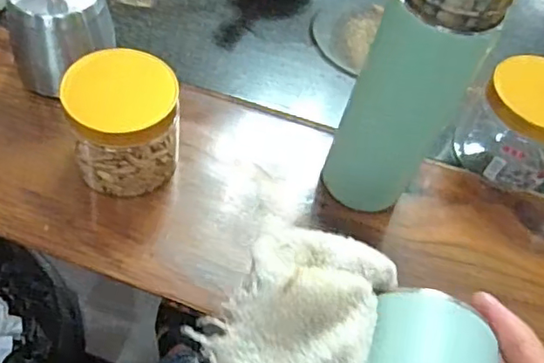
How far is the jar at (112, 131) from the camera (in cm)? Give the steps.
Endpoints: (121, 48), (121, 198)
True size ≈ 11.3 cm
Size in pixels = 198 − 48 = 150 px
Focal length ≈ 570 px
Distance from the camera = focal length × true size ÷ size in pixels = 570 × 11.3 ÷ 150 = 42.9 cm
